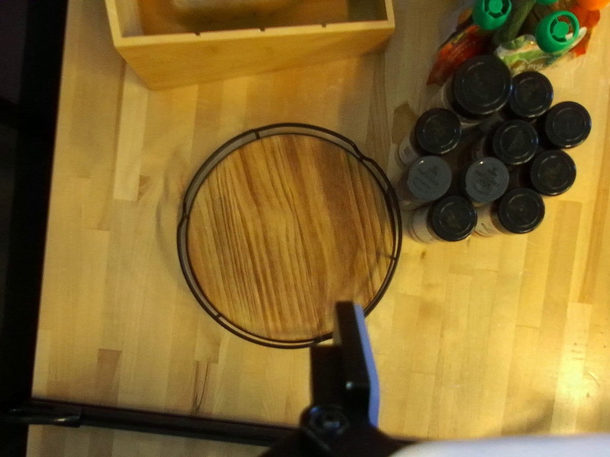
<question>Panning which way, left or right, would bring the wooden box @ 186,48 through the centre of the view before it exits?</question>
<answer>Left</answer>
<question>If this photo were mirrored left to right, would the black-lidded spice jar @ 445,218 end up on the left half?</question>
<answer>Yes</answer>
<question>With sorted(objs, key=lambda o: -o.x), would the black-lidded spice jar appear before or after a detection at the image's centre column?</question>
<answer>Before</answer>
